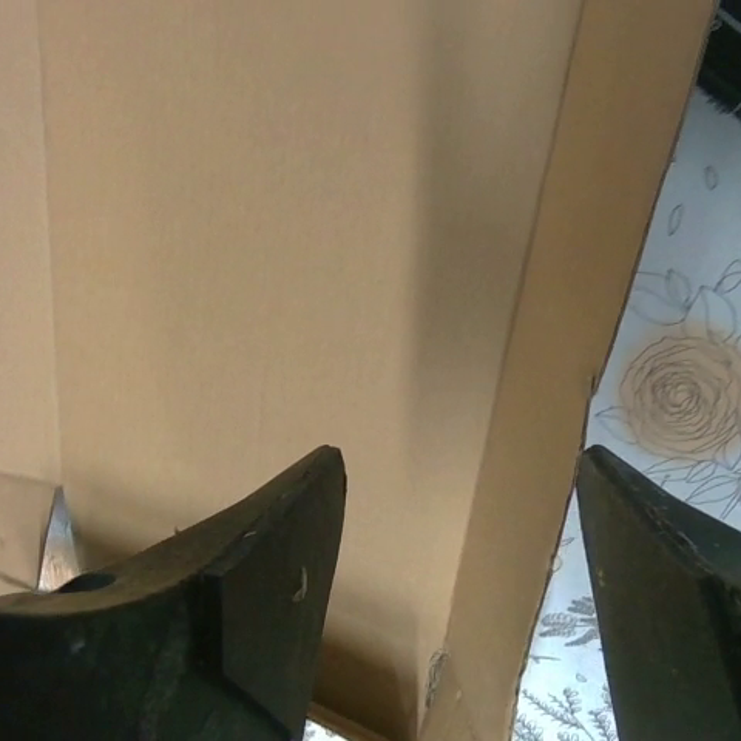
Which way, left or right, is the wrong direction to pan the camera to centre the box near <213, 235>?
1) left 2) right
2
Should the operator aim the camera further left or right to push the box near <213, 235> out of the frame sooner?
1) left 2) right
2
